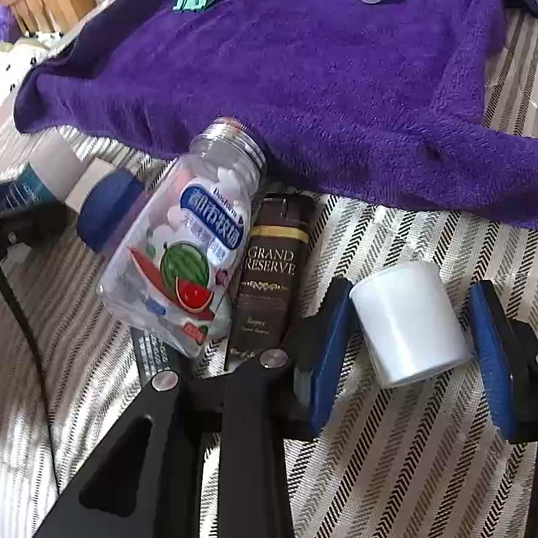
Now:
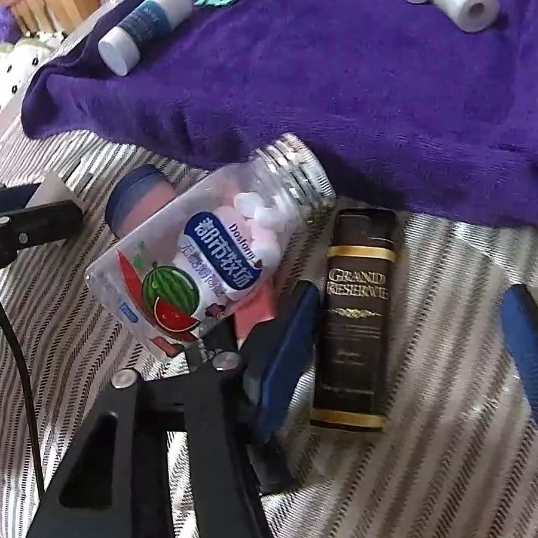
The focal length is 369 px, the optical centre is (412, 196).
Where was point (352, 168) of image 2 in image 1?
[274, 154]
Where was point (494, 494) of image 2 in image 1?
[390, 473]
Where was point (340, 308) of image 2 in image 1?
[253, 281]
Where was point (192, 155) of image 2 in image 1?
[152, 146]
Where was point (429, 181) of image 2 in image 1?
[334, 163]
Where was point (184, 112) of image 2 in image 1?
[144, 106]
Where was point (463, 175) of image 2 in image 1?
[361, 156]
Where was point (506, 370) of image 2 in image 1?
hidden
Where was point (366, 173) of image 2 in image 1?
[282, 156]
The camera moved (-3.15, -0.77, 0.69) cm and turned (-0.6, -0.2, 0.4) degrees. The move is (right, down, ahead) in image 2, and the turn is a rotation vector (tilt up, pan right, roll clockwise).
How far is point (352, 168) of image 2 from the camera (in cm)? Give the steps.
Match in image 1: (274, 154)
Lens distortion: too large to triangulate
Depth by eye: about 12.0 cm
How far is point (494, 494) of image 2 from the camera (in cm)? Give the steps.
Match in image 1: (390, 473)
Lens distortion: too large to triangulate
Depth by eye: about 8.5 cm
